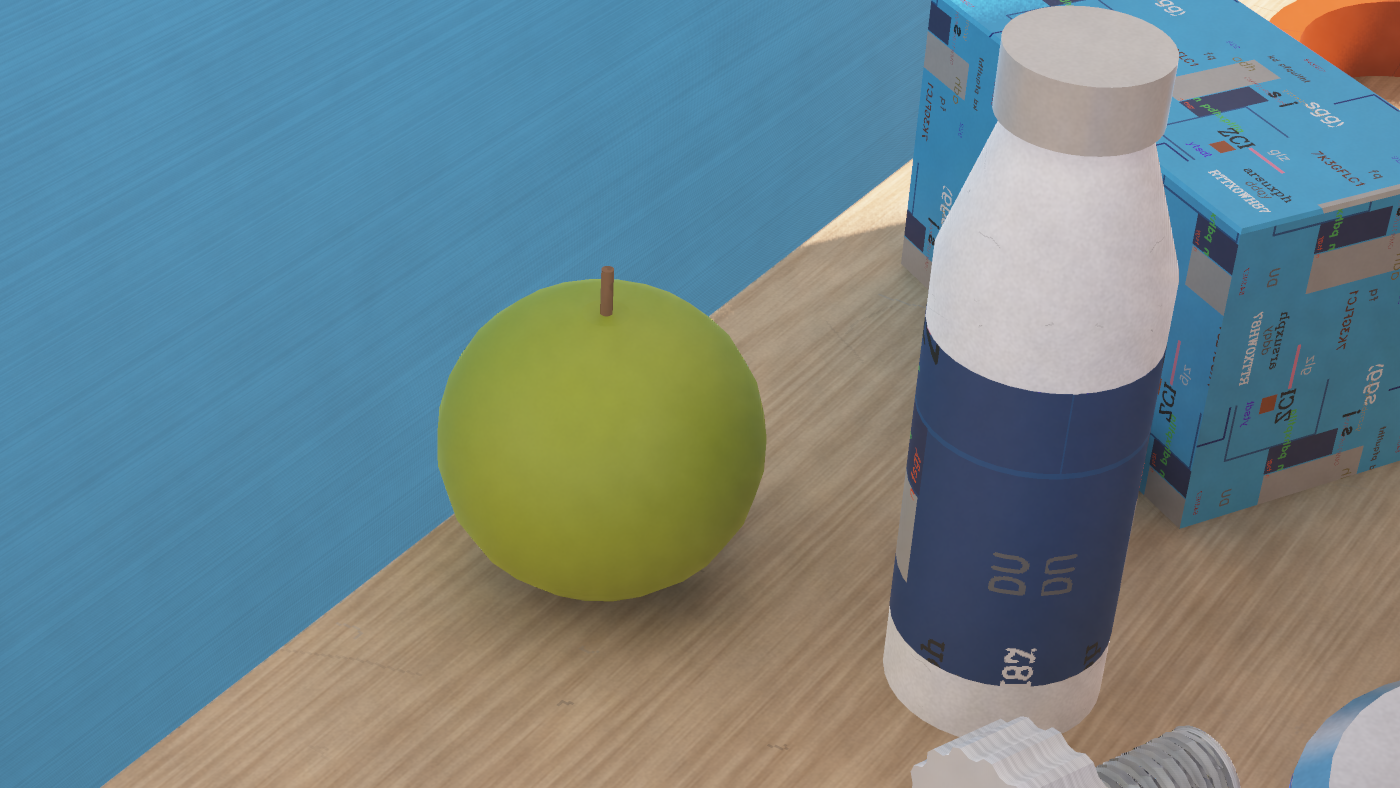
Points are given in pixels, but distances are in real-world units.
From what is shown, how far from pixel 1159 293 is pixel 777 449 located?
5.65 inches

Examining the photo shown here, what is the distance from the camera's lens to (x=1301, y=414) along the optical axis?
0.534 meters

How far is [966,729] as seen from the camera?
478 millimetres

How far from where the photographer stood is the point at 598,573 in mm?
481

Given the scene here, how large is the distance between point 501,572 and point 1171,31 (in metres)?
0.199

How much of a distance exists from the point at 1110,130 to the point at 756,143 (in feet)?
2.973

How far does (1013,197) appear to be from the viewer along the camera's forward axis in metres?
0.420

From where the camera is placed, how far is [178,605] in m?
1.022

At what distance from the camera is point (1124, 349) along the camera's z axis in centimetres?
42.8

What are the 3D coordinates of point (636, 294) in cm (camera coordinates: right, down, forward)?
(-1.3, -2.0, 49.2)

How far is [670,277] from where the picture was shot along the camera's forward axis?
1.282 meters

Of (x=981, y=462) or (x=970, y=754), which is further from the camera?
(x=981, y=462)

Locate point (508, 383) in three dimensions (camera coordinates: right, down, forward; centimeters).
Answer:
(-3.7, -0.2, 47.5)

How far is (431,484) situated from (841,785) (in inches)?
27.84

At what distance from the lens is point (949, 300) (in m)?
0.433

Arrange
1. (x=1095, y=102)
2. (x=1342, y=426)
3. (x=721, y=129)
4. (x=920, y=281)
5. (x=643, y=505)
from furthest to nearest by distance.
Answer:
(x=721, y=129) → (x=920, y=281) → (x=1342, y=426) → (x=643, y=505) → (x=1095, y=102)

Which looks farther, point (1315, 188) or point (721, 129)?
point (721, 129)
